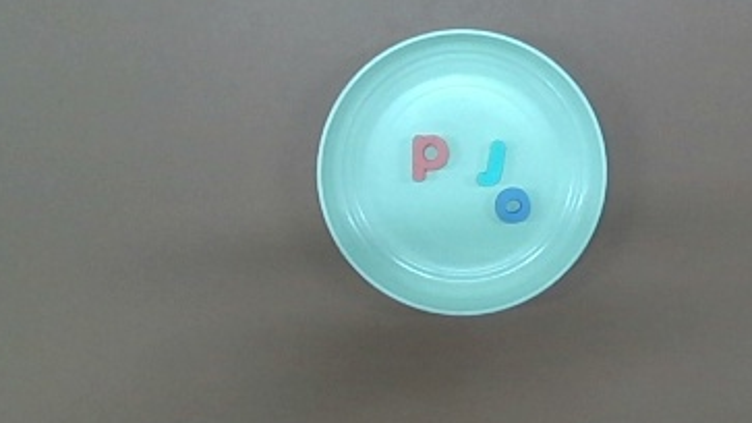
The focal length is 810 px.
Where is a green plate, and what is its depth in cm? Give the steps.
Pixel: (460, 166)
Endpoints: (317, 173), (605, 173)
Size in the image = 605 - 317 = 288 px
Physical size ≈ 19.7 cm
Distance = focal length × physical size / size in the image = 810 × 19.7 / 288 = 55.4 cm
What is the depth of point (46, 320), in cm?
57.5
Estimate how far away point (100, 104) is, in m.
0.559
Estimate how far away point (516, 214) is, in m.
0.568
